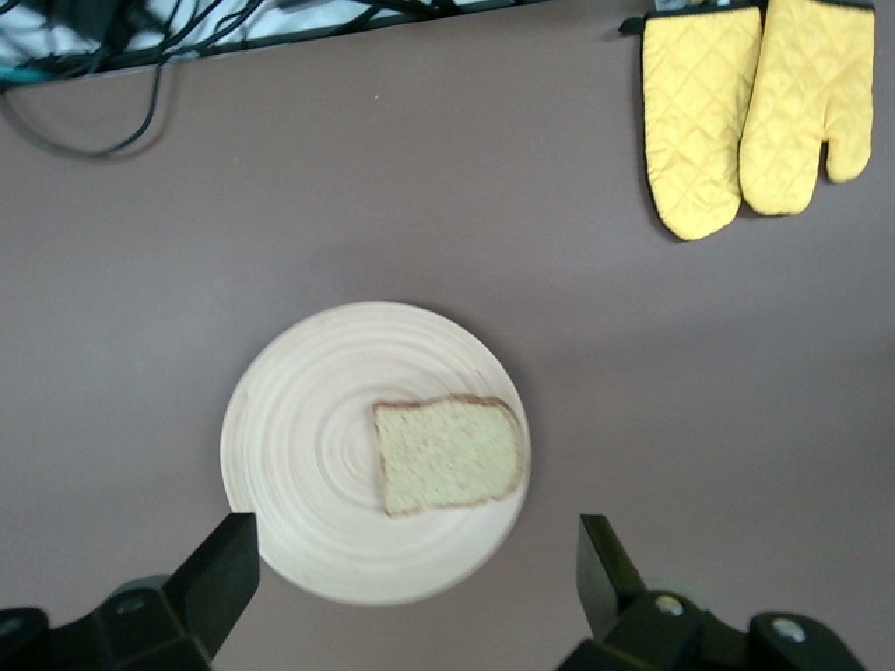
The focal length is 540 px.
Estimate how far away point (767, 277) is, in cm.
59.3
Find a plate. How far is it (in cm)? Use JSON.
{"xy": [299, 450], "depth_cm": 55.5}
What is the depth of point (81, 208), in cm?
53.6
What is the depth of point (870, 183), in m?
0.594
